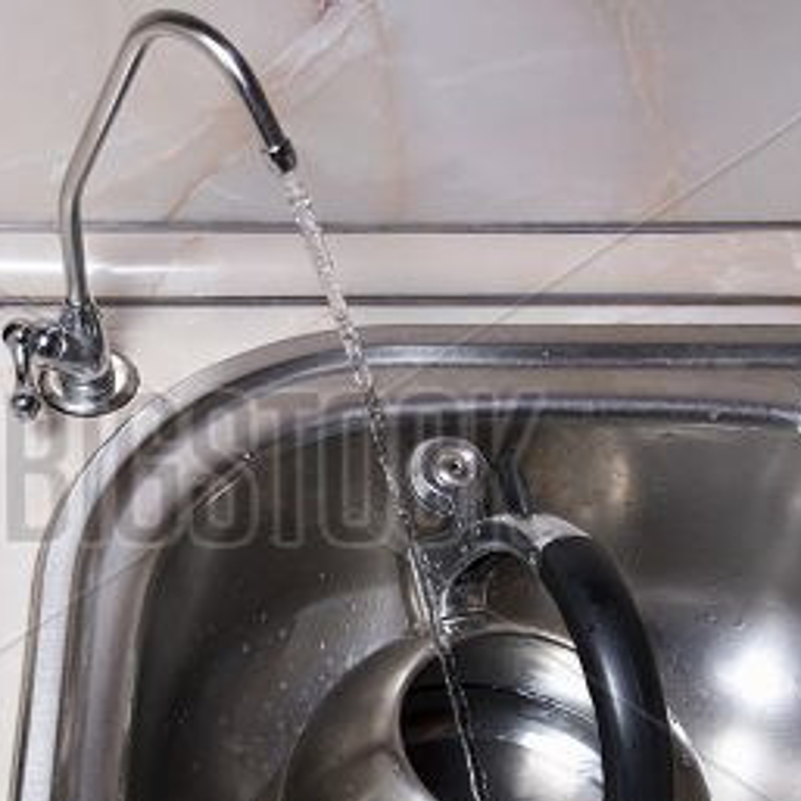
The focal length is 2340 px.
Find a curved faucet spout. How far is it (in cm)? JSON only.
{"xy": [116, 98], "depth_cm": 103.9}
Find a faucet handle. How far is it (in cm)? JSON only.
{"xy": [23, 369], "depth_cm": 113.7}
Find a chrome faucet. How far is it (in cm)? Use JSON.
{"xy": [79, 316], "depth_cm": 113.9}
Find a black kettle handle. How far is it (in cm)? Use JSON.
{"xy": [621, 743], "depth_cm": 101.0}
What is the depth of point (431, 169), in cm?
124.1
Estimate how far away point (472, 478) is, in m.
1.157
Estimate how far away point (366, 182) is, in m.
1.244
